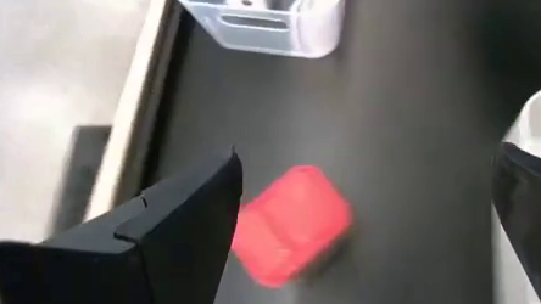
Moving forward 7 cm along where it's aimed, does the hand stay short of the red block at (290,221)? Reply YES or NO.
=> YES.
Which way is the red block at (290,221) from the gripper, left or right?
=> Left.
